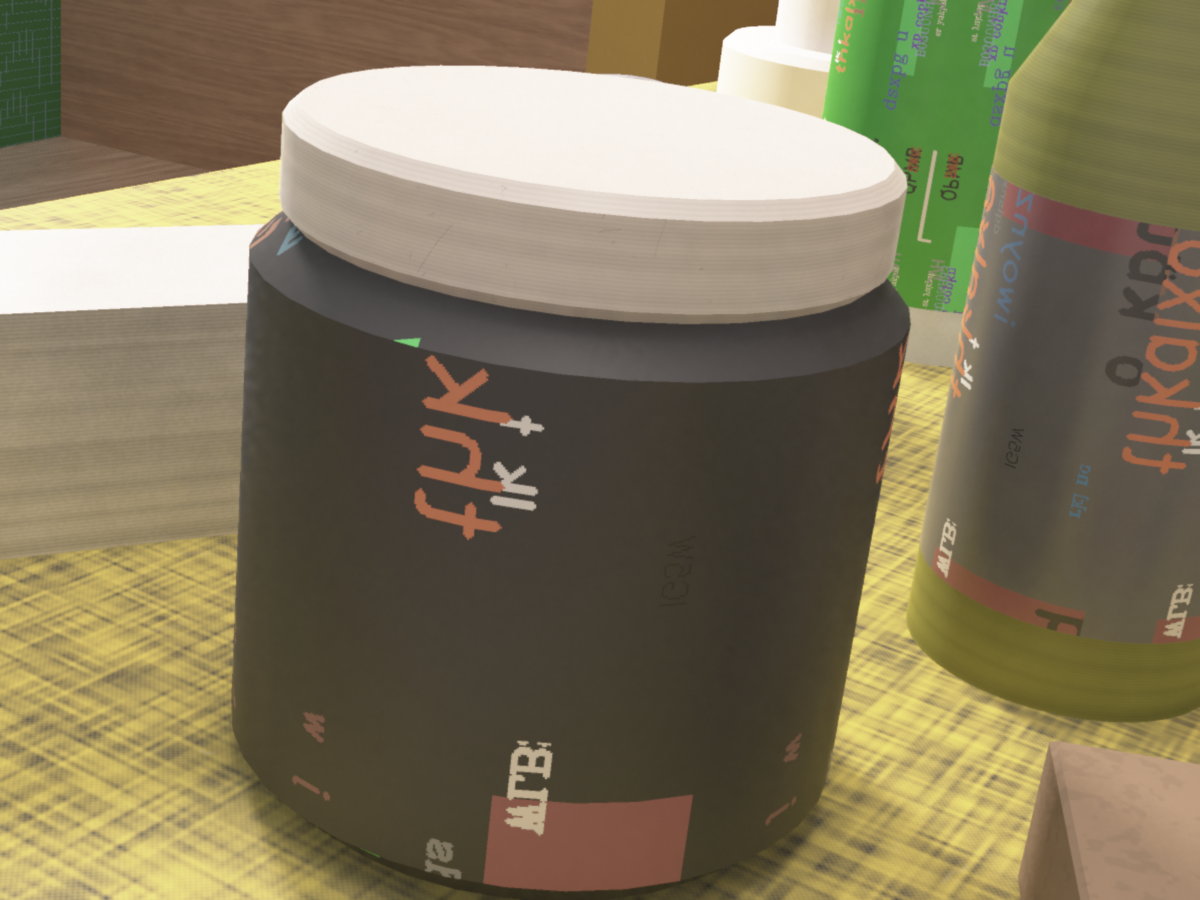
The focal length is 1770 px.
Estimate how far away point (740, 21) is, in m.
2.72
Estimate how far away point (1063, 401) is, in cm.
28.2
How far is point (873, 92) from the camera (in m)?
0.46
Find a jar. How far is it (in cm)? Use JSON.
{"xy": [559, 471], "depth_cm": 20.5}
